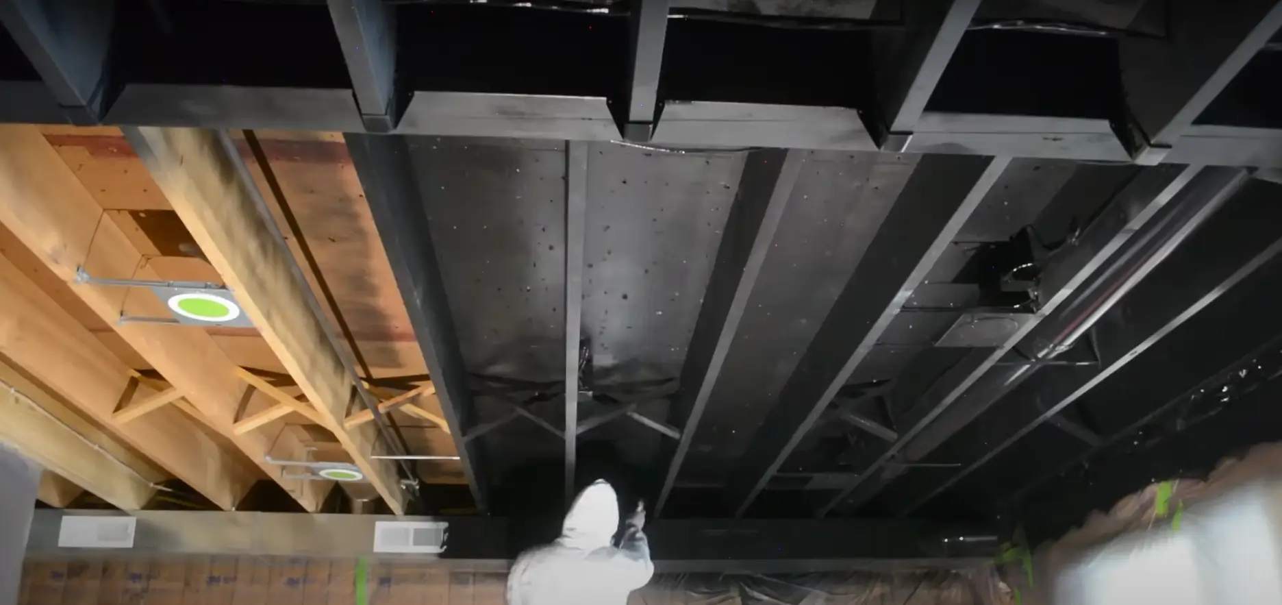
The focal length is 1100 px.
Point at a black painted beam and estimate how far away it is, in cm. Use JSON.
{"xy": [1061, 290], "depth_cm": 325.5}
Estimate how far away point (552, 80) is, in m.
2.511
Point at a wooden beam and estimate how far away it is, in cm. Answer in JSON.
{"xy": [260, 277], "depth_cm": 322.5}
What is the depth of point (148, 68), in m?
2.478
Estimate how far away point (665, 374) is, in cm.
420.1
